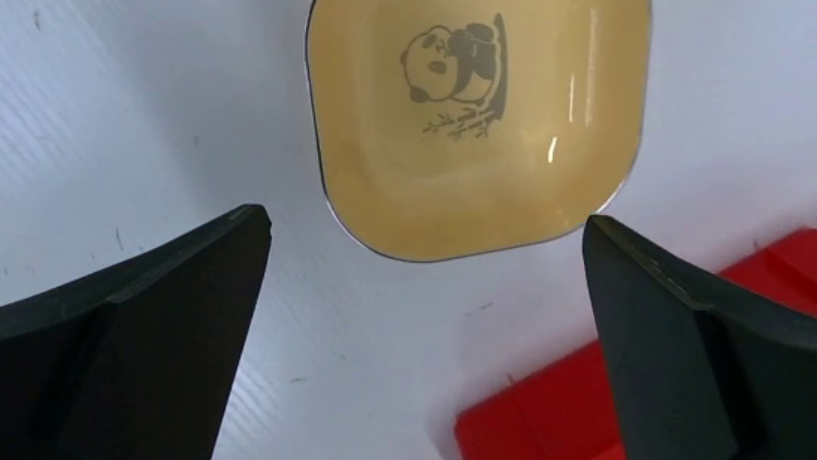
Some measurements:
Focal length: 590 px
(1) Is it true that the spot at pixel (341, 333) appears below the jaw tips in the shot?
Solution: yes
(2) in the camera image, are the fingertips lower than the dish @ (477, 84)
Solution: yes
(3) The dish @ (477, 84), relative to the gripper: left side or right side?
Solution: right
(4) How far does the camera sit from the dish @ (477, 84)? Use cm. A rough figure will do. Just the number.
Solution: 27
